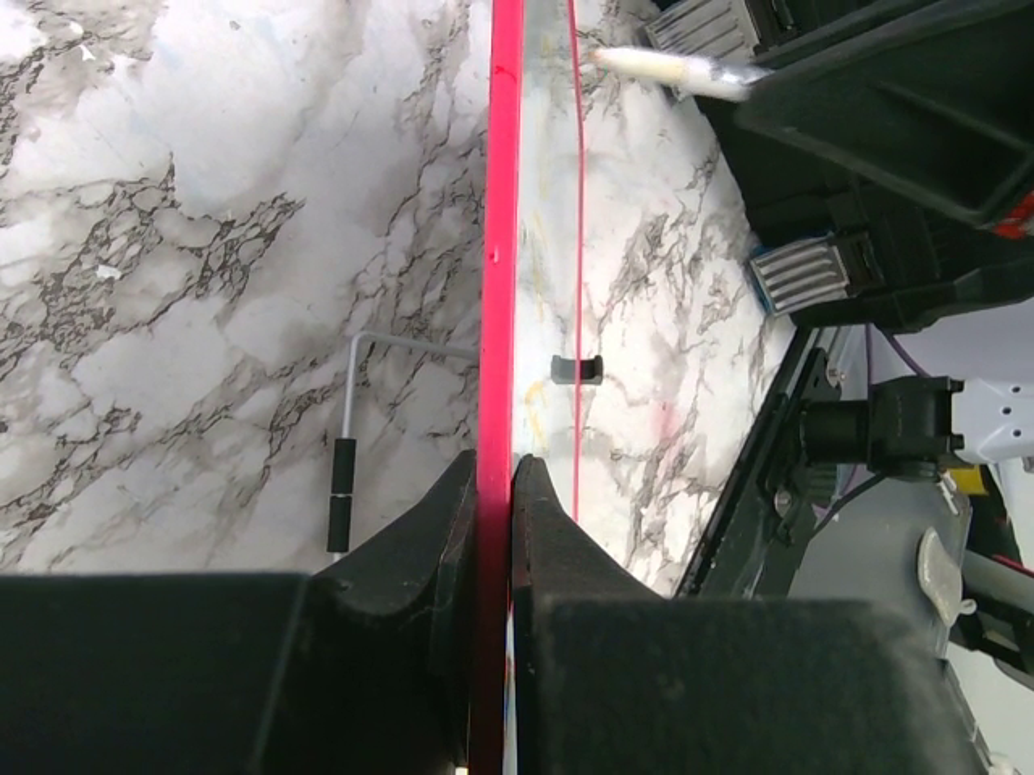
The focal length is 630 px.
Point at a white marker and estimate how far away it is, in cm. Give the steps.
Position in the image: (705, 76)
Edge pixels: (590, 54), (750, 85)
Apparent size = √((750 − 590)² + (85 − 54)²) = 163 px
Physical size ≈ 5.1 cm
Depth = focal length × physical size ÷ apparent size = 630 × 5.1 ÷ 163 = 19.7 cm
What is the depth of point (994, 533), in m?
1.03
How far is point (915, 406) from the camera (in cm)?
52.8
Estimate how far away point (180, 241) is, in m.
0.26
